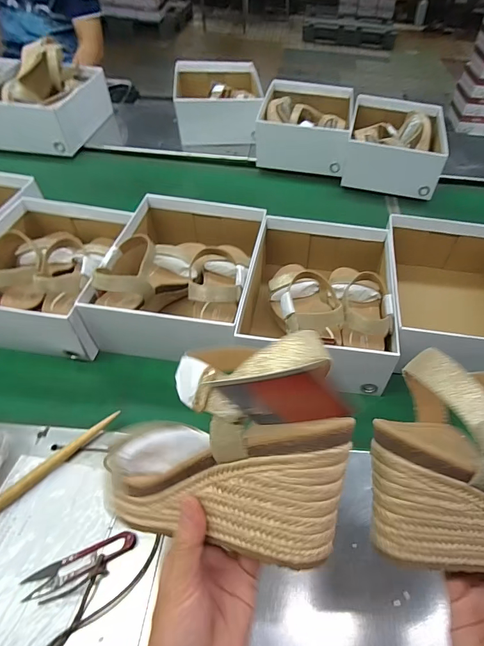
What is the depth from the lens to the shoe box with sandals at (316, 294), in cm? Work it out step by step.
Edges: (347, 225), (347, 392)
Real span across the view ≈ 28.9 cm
Span in pixels = 392 − 225 = 167 px
Focal length ≈ 370 px
Distance = focal length × real span ÷ span in pixels = 370 × 28.9 ÷ 167 = 64.0 cm
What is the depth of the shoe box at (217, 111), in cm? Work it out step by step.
Edges: (172, 102), (262, 102)
Real span across the view ≈ 26.2 cm
Span in pixels = 262 − 172 = 90 px
Distance = focal length × real span ÷ span in pixels = 370 × 26.2 ÷ 90 = 107.7 cm
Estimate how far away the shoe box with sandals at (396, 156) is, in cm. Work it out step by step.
Edges: (349, 140), (448, 156)
Real span across the view ≈ 27.2 cm
Span in pixels = √((448 − 349)² + (156 − 140)²) = 100 px
Distance = focal length × real span ÷ span in pixels = 370 × 27.2 ÷ 100 = 100.6 cm
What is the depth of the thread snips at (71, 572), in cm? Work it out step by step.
Edges: (21, 601), (137, 539)
Real span across the view ≈ 14.8 cm
Span in pixels = √((137 − 21)² + (601 − 539)²) = 132 px
Distance = focal length × real span ÷ span in pixels = 370 × 14.8 ÷ 132 = 41.5 cm
